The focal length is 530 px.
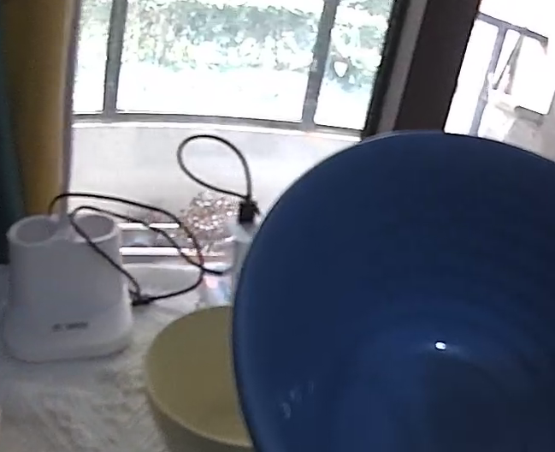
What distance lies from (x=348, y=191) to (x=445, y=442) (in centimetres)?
9.2

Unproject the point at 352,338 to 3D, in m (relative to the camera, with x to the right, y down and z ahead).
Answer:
(0.025, 0.037, 0.168)

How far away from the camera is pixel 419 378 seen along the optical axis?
0.581 ft

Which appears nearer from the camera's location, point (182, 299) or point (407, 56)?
point (182, 299)

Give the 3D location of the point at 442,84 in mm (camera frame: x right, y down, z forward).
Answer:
(170, -159, 533)

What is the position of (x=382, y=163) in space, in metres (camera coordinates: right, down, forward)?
(0.034, -0.021, 0.169)

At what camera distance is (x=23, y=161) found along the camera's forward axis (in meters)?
0.398

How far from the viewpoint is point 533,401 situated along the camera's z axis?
173 millimetres

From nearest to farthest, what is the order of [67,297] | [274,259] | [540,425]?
[274,259]
[540,425]
[67,297]

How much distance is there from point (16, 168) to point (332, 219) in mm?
336

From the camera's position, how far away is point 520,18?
1.927 metres

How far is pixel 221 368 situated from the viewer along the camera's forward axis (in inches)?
12.53

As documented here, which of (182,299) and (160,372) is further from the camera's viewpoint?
(182,299)

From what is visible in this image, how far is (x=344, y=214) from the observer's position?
0.163 m

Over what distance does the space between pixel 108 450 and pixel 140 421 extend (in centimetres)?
3.1

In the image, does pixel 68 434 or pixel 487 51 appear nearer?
pixel 68 434

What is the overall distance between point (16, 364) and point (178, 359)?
13.7cm

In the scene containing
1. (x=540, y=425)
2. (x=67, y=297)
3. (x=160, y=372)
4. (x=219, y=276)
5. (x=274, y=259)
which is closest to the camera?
(x=274, y=259)

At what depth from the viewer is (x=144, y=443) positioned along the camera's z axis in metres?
0.290

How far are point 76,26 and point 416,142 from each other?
33.7cm

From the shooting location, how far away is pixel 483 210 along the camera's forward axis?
183mm

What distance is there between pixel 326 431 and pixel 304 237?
0.188 feet

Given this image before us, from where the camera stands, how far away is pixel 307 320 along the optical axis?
149mm
